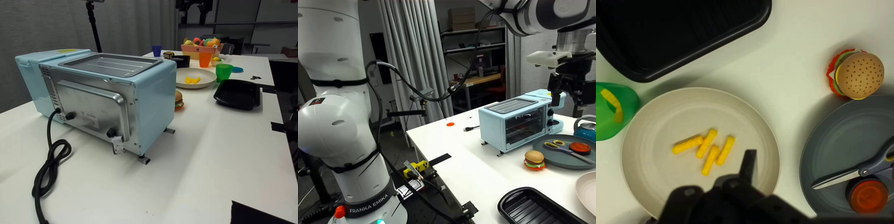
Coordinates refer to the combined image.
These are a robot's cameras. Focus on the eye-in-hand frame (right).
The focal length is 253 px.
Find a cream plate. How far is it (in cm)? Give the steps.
Position in the image: (667, 117)
Opposite edges: (621, 162), (772, 131)
Size in pixels = √((772 - 621)² + (162 - 131)²) = 154 px
Real size ≈ 23.8 cm
Depth = focal length · real size / size in pixels = 253 · 23.8 / 154 = 39.1 cm
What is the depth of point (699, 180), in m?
0.439
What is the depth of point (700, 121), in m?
0.413
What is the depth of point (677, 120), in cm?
40.8
